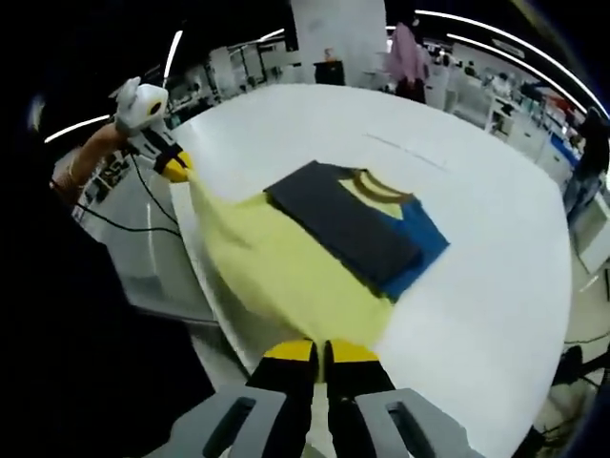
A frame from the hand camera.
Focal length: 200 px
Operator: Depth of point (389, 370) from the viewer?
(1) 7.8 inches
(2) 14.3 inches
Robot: 1
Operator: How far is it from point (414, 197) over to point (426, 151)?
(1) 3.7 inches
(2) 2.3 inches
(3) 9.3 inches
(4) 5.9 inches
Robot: 3
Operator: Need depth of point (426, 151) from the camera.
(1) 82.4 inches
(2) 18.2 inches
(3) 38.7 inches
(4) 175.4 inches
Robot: 2
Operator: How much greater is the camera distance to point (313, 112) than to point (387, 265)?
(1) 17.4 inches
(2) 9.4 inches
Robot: 1
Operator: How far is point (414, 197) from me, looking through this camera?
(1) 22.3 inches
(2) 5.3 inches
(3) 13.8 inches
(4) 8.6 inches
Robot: 3
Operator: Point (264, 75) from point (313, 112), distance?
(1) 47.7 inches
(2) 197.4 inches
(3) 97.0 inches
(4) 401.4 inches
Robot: 2
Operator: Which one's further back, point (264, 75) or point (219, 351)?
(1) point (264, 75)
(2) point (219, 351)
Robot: 1
